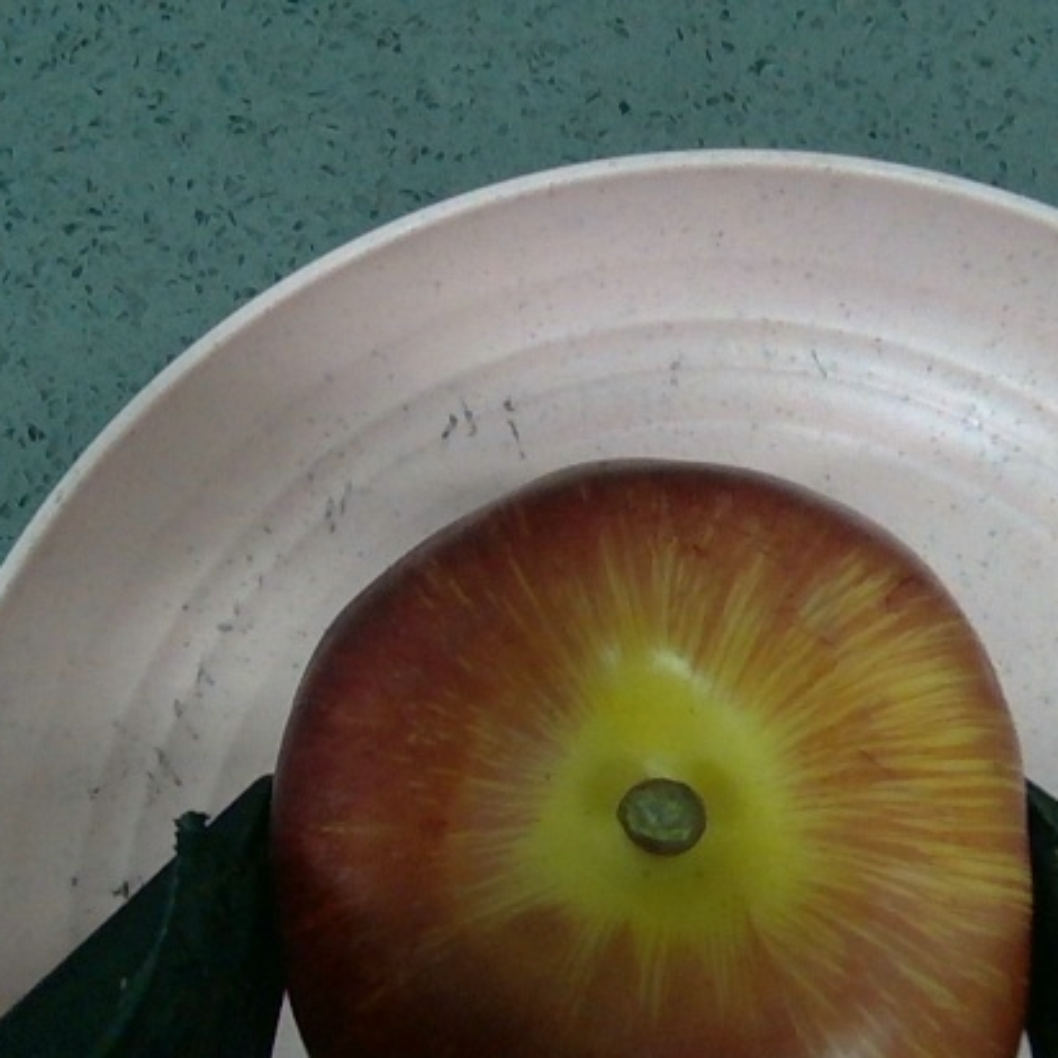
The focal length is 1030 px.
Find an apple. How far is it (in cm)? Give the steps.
Position in the image: (650, 853)
Opposite edges: (273, 846), (1025, 846)
Span in pixels = 1025 - 273 = 752 px
Real span: about 6.2 cm
Distance = focal length * real span / span in pixels = 1030 * 6.2 / 752 = 8.5 cm
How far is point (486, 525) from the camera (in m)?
0.093
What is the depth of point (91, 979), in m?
0.071
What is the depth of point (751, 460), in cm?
16.4
